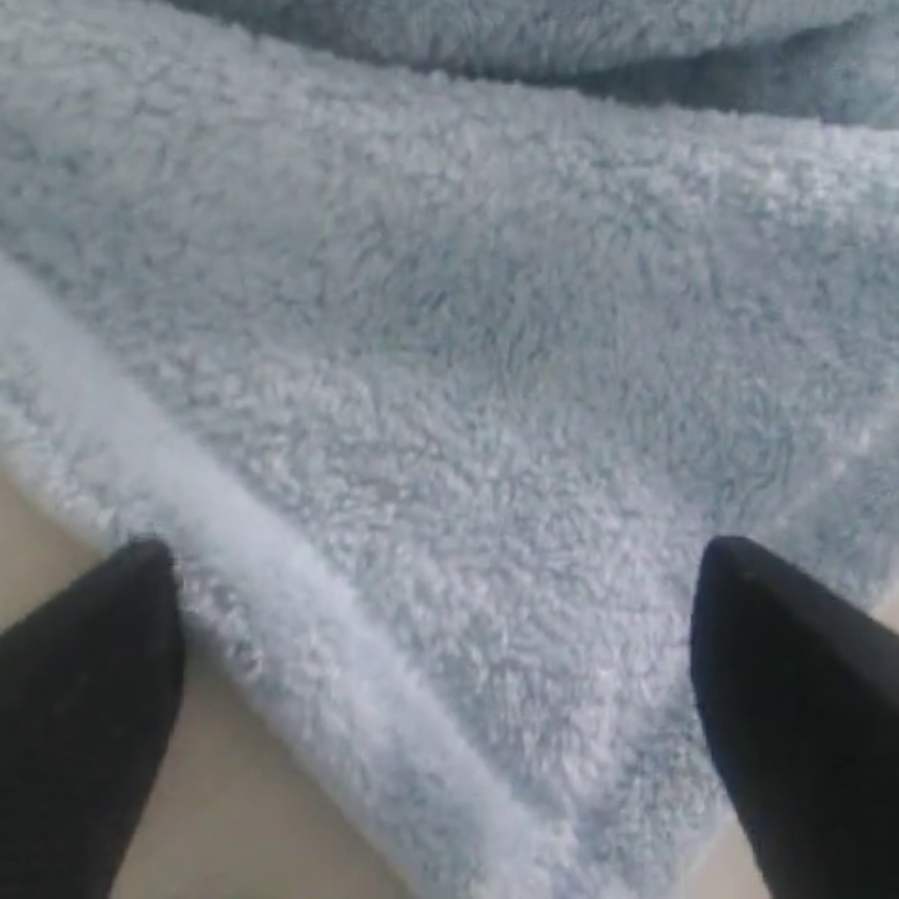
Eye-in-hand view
Robot, how far up or down in your own frame do you need to shift to line up with the towel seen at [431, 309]? [inches]
Answer:
Up 1.5 inches.
Is the gripper going to be short of the towel even after moving 2 inches in the direction it points? Write 1 for yes and 0 for no.
Answer:
0
